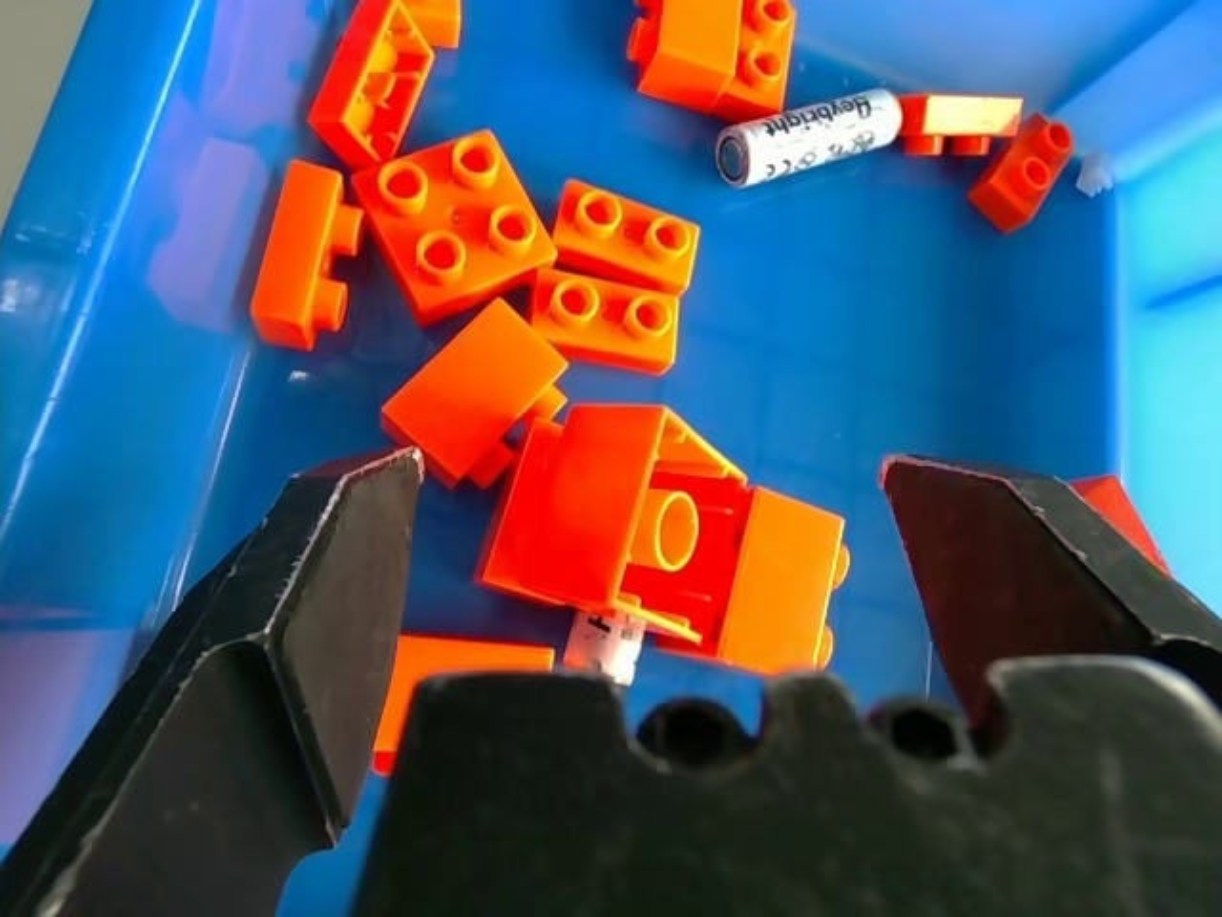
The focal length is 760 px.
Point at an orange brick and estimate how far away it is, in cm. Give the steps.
Position in the image: (461, 234)
Edge pixels: (384, 253), (523, 190)
Span in the image = √((523 − 384)² + (253 − 190)²) = 153 px
Real span ≈ 3.0 cm
Depth = focal length × real span ÷ span in the image = 760 × 3.0 ÷ 153 = 14.9 cm
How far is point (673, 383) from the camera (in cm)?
15.9
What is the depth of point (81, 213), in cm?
8.3
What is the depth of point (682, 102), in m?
0.173
